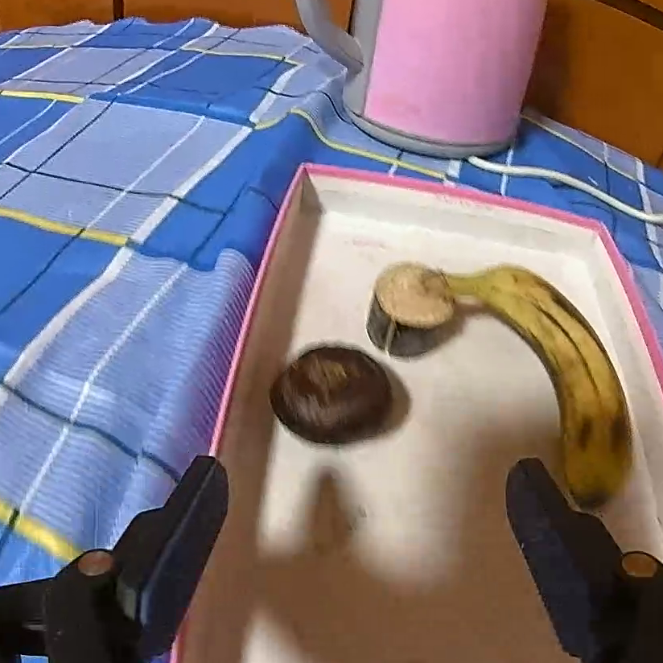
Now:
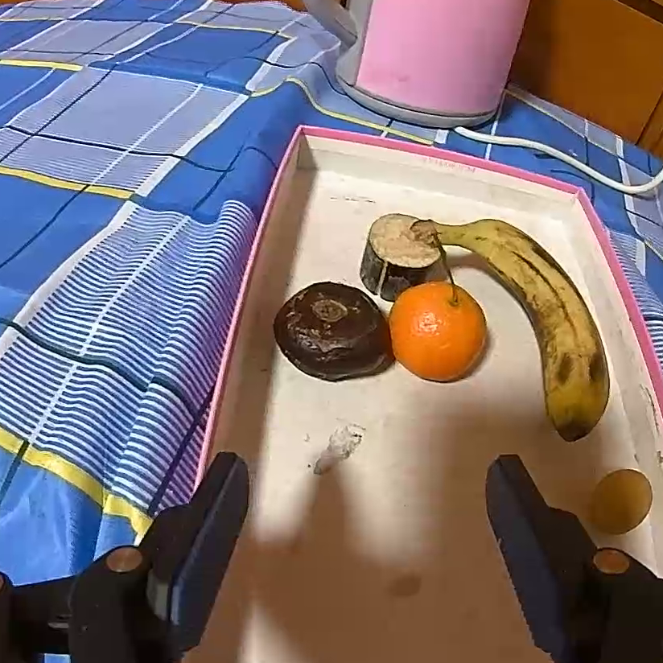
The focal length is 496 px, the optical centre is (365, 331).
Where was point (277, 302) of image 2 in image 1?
[278, 363]
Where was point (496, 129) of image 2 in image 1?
[512, 159]
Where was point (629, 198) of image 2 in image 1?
[651, 227]
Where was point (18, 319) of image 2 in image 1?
[8, 377]
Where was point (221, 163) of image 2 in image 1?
[221, 205]
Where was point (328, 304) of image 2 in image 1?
[331, 370]
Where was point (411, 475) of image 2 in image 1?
[418, 552]
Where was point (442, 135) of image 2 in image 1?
[455, 166]
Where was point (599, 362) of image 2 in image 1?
[621, 421]
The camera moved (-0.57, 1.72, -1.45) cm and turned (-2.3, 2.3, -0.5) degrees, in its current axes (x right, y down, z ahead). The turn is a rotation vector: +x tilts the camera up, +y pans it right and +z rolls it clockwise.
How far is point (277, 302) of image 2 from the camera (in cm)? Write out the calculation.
Match in image 1: (278, 363)
Lens distortion: small
With the camera's turn undone = (278, 363) rotated by (2.3, -2.3, 0.5) degrees = (257, 342)
Disparity in y = 342 − 302 = 40 px
Pixels from centre = 342 − 331 = 11 px
Depth = (focal length × move down − pixels from centre × move ahead) / disparity = (496 × 1.72 − 11 × (-1.45)) / 40 = (853.12 − (-15.95)) / 40 = 869.07 / 40 = 21.7 cm
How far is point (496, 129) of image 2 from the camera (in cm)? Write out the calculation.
Match in image 1: (512, 159)
Lens distortion: too large to triangulate
Depth by eye ≈ 37.6 cm
